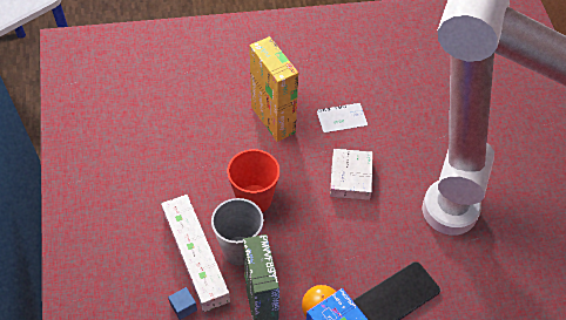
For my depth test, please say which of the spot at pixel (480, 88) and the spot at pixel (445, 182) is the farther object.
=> The spot at pixel (445, 182) is farther.
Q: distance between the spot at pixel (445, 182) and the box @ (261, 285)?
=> About 34.6 cm, straight-line.
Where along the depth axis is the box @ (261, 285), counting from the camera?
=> Roughly 101.1 cm.
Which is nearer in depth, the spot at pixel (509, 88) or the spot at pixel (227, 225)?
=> The spot at pixel (227, 225).
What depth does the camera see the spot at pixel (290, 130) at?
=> About 135.4 cm from the camera.
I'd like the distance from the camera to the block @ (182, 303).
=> Approximately 114.4 cm.
